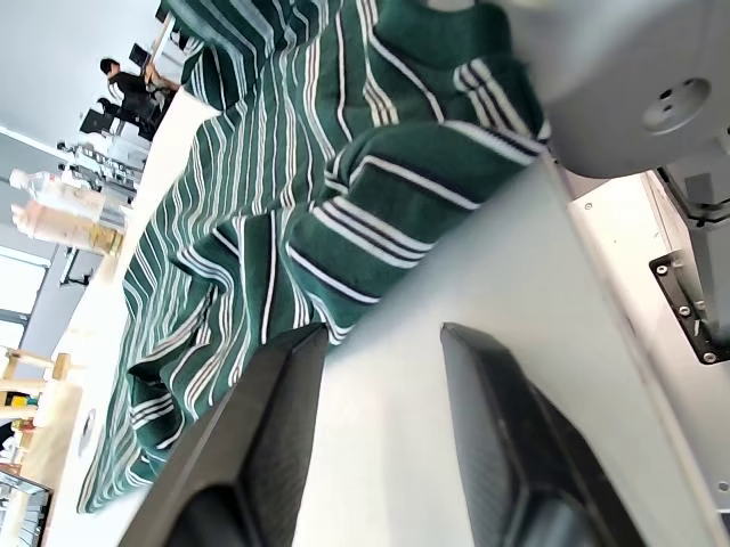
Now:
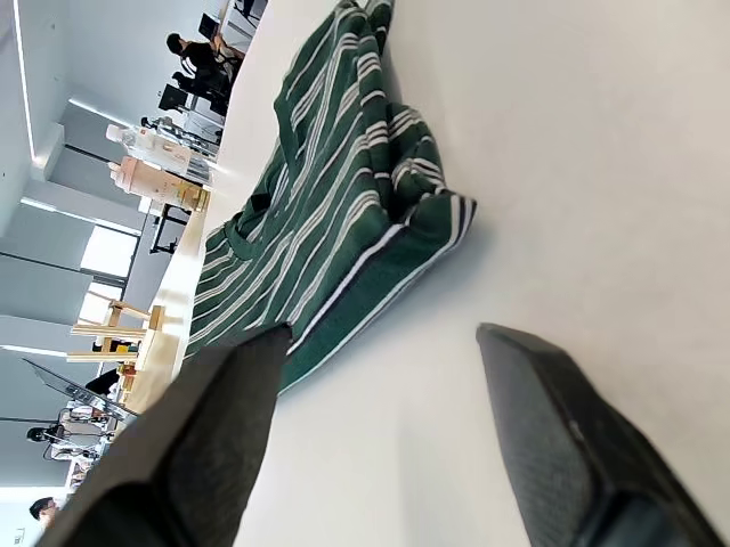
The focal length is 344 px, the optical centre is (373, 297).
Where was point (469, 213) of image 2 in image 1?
moved
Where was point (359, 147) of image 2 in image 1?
moved
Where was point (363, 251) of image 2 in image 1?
moved
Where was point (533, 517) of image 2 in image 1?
on the gripper
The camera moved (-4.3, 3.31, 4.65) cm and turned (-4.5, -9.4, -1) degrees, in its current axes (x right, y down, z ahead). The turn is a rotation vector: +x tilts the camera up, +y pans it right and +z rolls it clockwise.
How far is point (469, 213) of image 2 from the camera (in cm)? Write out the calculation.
Same point in image 1: it moved, so can't triangulate
Estimated depth ≈ 10.9 cm
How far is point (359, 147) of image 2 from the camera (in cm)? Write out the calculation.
Same point in image 1: it moved, so can't triangulate
Estimated depth ≈ 15.7 cm
